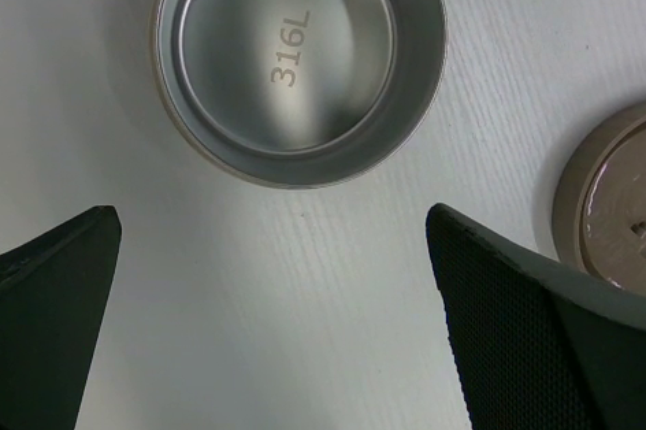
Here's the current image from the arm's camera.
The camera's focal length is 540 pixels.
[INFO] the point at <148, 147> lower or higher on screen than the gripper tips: higher
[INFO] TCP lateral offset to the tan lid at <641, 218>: right 19cm
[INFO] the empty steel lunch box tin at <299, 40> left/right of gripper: right
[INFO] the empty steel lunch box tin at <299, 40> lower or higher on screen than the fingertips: higher
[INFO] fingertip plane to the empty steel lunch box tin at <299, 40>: 11cm
